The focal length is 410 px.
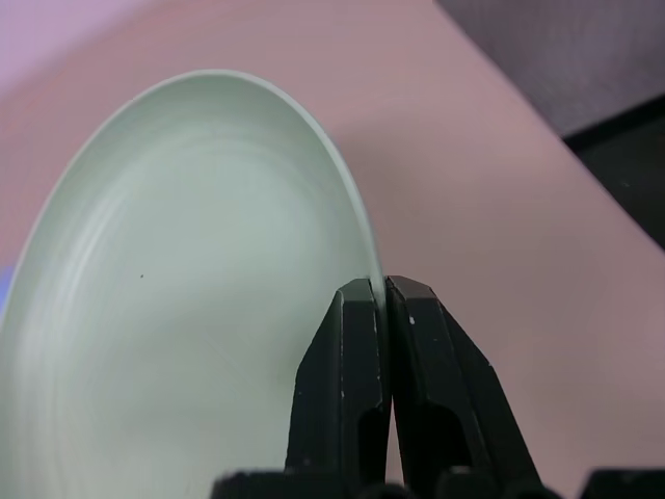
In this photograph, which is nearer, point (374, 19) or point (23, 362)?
point (23, 362)

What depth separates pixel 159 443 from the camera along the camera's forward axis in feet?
0.478

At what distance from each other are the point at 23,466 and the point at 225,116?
174 millimetres

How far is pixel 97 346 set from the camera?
176 millimetres

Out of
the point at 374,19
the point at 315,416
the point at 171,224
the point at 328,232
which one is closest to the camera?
the point at 315,416

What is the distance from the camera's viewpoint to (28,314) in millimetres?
188

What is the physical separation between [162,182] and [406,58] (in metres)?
0.167

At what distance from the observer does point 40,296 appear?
189mm

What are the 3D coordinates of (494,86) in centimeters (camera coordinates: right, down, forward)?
(8.9, -8.8, 21.8)

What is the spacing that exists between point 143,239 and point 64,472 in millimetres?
101

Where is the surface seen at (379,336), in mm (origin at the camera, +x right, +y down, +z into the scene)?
(10, 16, 75)

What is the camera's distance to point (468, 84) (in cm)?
22.4

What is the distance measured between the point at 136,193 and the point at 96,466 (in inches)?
4.42

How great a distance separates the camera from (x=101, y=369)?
172 millimetres

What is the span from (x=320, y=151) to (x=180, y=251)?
0.076m

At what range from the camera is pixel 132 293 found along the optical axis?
0.173m

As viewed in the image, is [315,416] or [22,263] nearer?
[315,416]

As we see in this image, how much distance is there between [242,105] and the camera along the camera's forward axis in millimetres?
141

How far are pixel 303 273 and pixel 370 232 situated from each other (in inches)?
1.46

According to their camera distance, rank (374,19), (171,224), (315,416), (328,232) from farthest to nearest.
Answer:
(374,19), (171,224), (328,232), (315,416)

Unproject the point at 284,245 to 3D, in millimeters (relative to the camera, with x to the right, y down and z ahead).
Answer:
(-14, -1, 130)

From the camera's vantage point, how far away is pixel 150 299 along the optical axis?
0.165 meters

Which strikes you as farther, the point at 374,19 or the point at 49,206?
the point at 374,19
